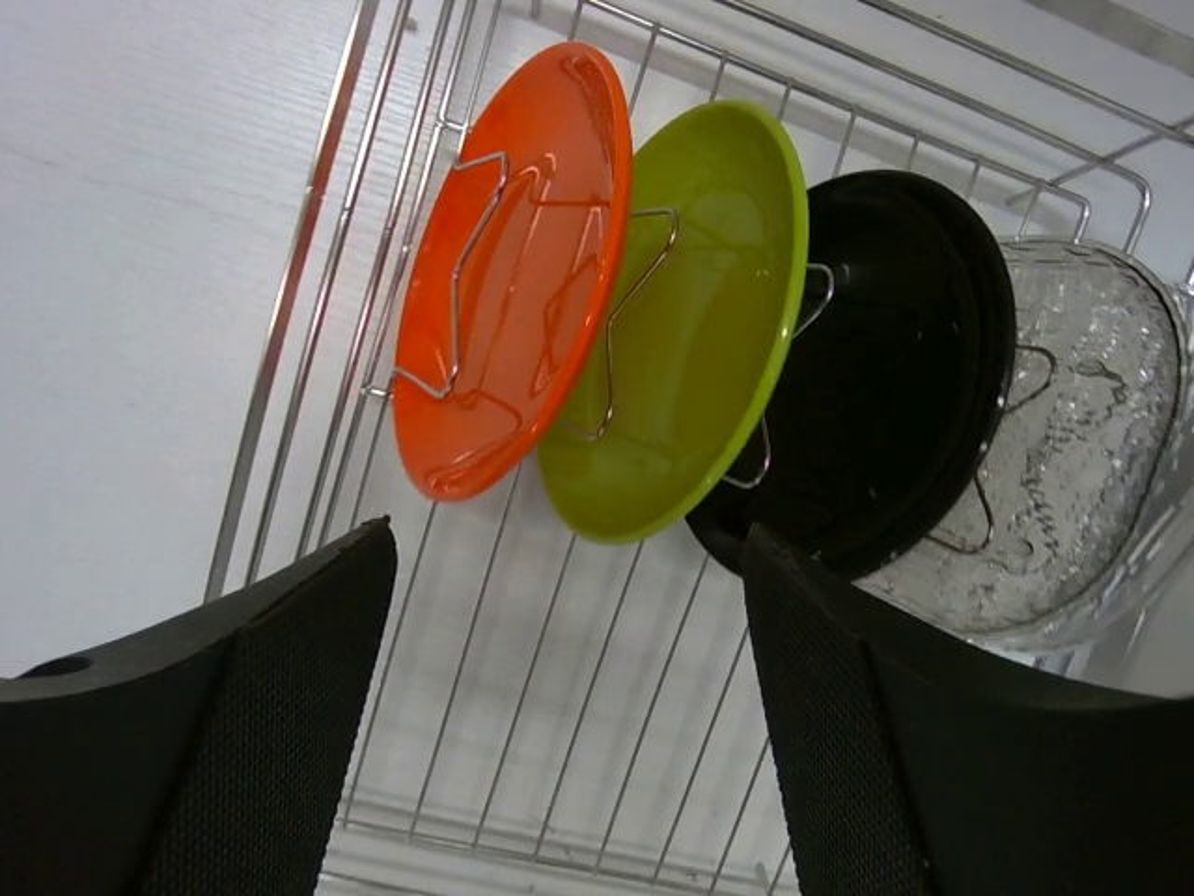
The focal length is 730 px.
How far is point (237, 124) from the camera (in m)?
0.293
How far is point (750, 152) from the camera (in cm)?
21.9
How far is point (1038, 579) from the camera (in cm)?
25.0
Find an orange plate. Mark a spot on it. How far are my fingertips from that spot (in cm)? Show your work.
Where the fingertips would meet: at (566, 540), depth ≈ 14.9 cm
Orange plate: at (513, 280), depth ≈ 22.3 cm
Ahead = object depth - fingertip depth = 22.3 - 14.9 = 7.4 cm
Right of the fingertips ≈ -1.9 cm
Down from the fingertips ≈ -7.1 cm
Total distance = √(ahead² + right² + down²) = √(7.4² + (-1.9)² + (-7.1)²) = 10.4 cm
